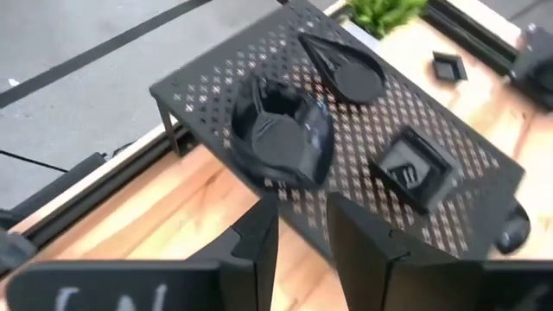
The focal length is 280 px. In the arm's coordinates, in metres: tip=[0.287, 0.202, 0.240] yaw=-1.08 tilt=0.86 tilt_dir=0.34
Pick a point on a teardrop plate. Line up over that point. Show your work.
Teardrop plate: at (350, 69)
Going straight down, the gripper lands at: (267, 256)
Error right in the image ≈ 0.073 m
Error up in the image ≈ 0.170 m
Image right, in the arm's axes = (cos(yaw), sin(yaw)) = (cos(-1.08), sin(-1.08)) = (0.471, -0.882)
Image up, in the arm's axes = (-sin(yaw), cos(yaw)) = (0.882, 0.471)
Move = error right × image right + error up × image up = 0.073 × (0.471, -0.882) + 0.170 × (0.882, 0.471) = (0.184, 0.016) m
Goal = tip + move = (0.287, 0.202) + (0.184, 0.016) = (0.471, 0.218) m
Distance to move = √(0.184² + 0.016²) = 0.185 m
Lined up already (within 0.02 m)? 0.185 ≥ 0.02, so no
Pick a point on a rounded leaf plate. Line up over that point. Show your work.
Rounded leaf plate: at (285, 133)
Going straight down, the gripper lands at: (267, 256)
Error right in the image ≈ 0.011 m
Error up in the image ≈ 0.099 m
Image right, in the arm's axes = (cos(yaw), sin(yaw)) = (cos(-1.08), sin(-1.08)) = (0.471, -0.882)
Image up, in the arm's axes = (-sin(yaw), cos(yaw)) = (0.882, 0.471)
Move = error right × image right + error up × image up = 0.011 × (0.471, -0.882) + 0.099 × (0.882, 0.471) = (0.092, 0.037) m
Goal = tip + move = (0.287, 0.202) + (0.092, 0.037) = (0.379, 0.239) m
Distance to move = √(0.092² + 0.037²) = 0.099 m
Lined up already (within 0.02 m)? 0.099 ≥ 0.02, so no
